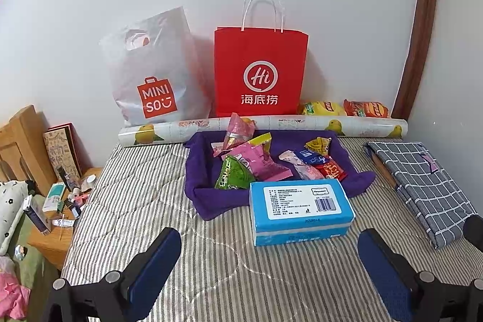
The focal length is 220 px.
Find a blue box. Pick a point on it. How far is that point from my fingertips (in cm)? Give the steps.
Where the fingertips would meet: at (269, 225), depth ≈ 13.1 cm
Blue box: at (288, 211), depth ≈ 31.7 cm
Forward = object depth - fingertip depth = 31.7 - 13.1 = 18.6 cm
Right of the fingertips ≈ 2.7 cm
Down from the fingertips ≈ 2.8 cm
Distance = sqrt(forward^2 + right^2 + down^2) = sqrt(18.6^2 + 2.7^2 + 2.8^2) = 19.0 cm
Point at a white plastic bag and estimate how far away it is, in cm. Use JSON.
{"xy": [150, 56], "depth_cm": 38.9}
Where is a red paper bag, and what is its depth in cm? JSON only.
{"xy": [260, 65], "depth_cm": 49.5}
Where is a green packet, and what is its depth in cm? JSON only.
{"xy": [234, 176], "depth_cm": 35.8}
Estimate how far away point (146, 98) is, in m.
0.47
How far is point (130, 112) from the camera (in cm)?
47.2
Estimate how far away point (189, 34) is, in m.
0.43
